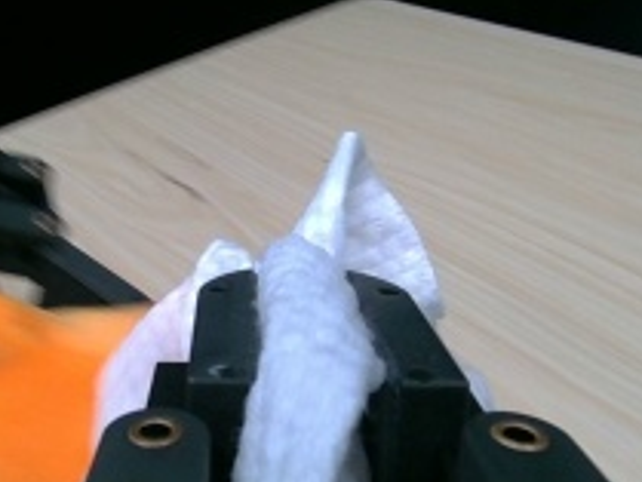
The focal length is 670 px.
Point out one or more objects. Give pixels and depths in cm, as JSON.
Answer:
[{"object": "white tissue", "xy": [302, 369], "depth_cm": 7.8}]

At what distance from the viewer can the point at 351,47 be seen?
57.8cm

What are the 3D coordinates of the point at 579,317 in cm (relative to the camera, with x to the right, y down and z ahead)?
(10.9, 3.3, 30.2)

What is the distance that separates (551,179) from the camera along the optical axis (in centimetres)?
39.5

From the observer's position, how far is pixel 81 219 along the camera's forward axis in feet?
1.259

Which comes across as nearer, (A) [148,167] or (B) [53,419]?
(B) [53,419]

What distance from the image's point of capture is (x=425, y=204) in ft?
1.246

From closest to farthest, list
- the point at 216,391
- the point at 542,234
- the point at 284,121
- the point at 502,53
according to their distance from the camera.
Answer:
1. the point at 216,391
2. the point at 542,234
3. the point at 284,121
4. the point at 502,53

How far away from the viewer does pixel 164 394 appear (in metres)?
0.081

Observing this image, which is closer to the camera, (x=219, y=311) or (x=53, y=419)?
(x=219, y=311)

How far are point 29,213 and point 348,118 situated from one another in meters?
0.319

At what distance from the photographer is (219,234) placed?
1.195 feet

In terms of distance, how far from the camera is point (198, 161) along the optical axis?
43.2 cm

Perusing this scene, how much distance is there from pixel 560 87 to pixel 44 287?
416mm

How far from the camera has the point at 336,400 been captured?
2.96 inches

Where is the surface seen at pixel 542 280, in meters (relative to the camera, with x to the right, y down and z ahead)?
(0.100, 0.019, 0.323)

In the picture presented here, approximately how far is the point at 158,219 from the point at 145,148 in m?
0.092

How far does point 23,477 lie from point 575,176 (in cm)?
35.7
